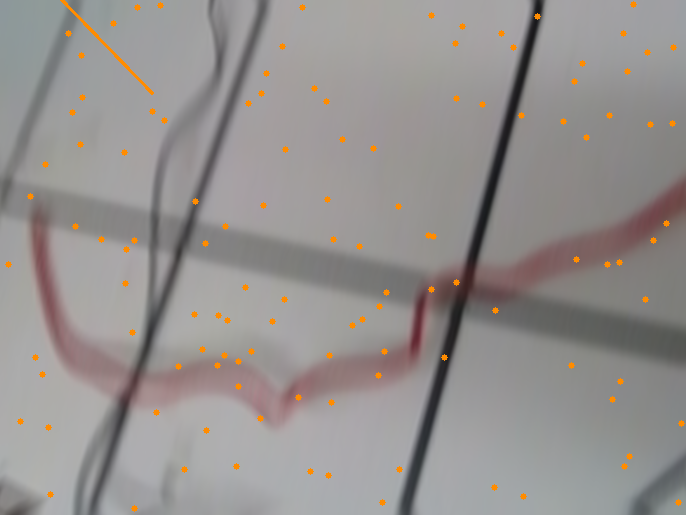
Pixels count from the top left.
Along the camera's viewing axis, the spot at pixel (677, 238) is 234 millimetres out.
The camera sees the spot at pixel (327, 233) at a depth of 281 millimetres.
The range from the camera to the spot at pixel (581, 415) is 233 millimetres.
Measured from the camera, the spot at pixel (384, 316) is 265 millimetres away.
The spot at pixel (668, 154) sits 241 millimetres from the camera.
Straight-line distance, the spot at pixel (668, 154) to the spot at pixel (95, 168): 198 millimetres.
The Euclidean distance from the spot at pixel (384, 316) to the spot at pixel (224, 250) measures 62 millimetres.
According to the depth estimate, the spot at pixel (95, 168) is 337 millimetres from the camera.
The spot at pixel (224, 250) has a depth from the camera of 298 millimetres.
